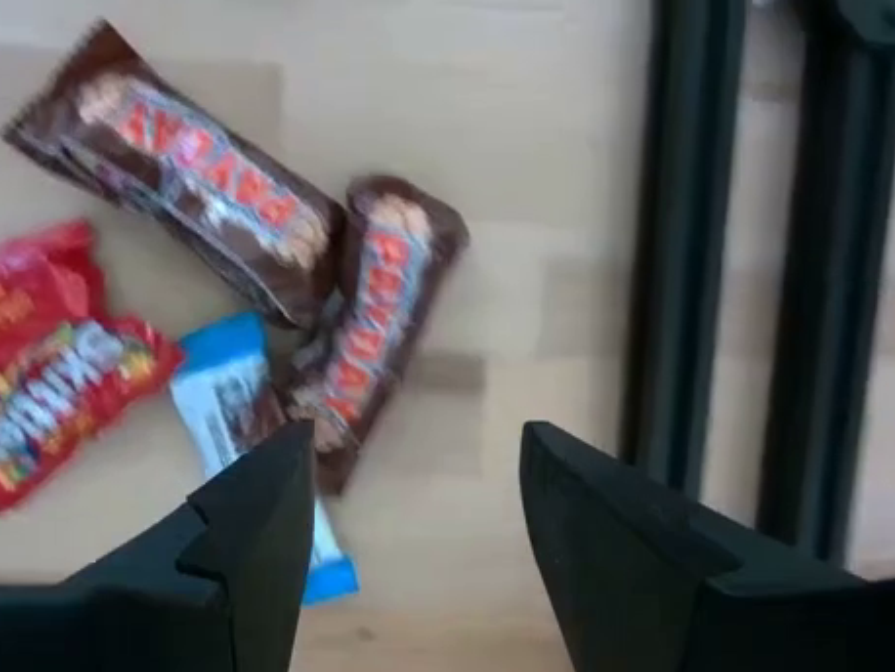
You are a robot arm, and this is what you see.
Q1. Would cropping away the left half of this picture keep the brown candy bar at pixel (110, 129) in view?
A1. No

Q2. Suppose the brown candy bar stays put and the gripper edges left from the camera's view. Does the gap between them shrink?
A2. Yes

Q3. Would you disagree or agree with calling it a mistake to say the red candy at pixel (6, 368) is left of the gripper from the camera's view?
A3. Disagree

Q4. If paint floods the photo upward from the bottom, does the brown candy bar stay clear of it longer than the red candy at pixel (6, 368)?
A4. Yes

